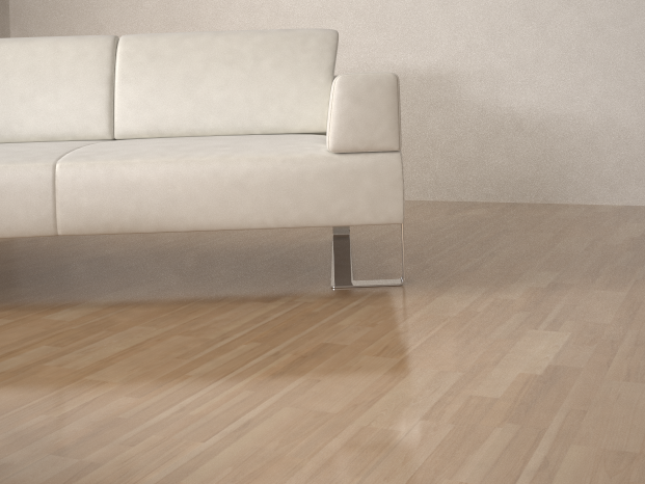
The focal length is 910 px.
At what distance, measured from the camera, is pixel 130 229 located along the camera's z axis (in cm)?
236

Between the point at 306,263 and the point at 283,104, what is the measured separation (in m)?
0.51

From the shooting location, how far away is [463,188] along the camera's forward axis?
409cm

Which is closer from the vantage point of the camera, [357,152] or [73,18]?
[357,152]

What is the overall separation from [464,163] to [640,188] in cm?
76

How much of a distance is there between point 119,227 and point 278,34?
3.07ft

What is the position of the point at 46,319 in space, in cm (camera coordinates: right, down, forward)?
(-67, 18, 232)

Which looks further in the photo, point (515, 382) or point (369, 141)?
point (369, 141)

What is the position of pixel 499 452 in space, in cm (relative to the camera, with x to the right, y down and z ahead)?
(26, 31, 142)

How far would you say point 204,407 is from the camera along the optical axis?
1.66m

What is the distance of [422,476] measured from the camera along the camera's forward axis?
1.35 meters

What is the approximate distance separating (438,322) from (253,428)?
27.6 inches

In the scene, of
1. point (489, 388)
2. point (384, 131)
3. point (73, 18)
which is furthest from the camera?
point (73, 18)

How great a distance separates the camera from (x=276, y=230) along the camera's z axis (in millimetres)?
3524

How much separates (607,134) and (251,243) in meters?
1.60

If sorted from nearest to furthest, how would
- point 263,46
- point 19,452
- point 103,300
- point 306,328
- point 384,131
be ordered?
point 19,452 → point 306,328 → point 384,131 → point 103,300 → point 263,46

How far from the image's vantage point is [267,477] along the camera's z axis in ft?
4.51

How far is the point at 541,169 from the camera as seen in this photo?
3926 millimetres

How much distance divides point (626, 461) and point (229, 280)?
1.49 metres

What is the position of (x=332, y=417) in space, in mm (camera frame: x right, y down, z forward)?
(18, 285, 1592)

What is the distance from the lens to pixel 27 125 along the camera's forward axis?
9.58ft

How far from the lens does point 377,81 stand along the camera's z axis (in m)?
2.28

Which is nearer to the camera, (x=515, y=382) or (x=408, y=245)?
(x=515, y=382)
